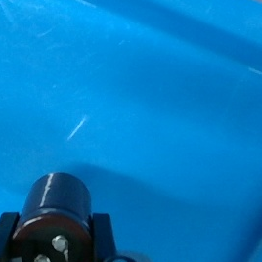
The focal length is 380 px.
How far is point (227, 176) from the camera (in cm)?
19.2
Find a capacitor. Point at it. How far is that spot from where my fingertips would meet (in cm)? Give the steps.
Where the fingertips would meet: pixel (54, 249), depth: about 16.4 cm
Capacitor: pixel (52, 221), depth: about 13.5 cm
Ahead = object depth - fingertip depth = 13.5 - 16.4 = -2.9 cm
Right of the fingertips: about 0.1 cm
Down from the fingertips: about -2.1 cm
Straight-line distance = sqrt(ahead^2 + right^2 + down^2) = sqrt((-2.9)^2 + 0.1^2 + (-2.1)^2) = 3.6 cm
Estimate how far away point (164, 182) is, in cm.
19.8
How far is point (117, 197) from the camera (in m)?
0.204
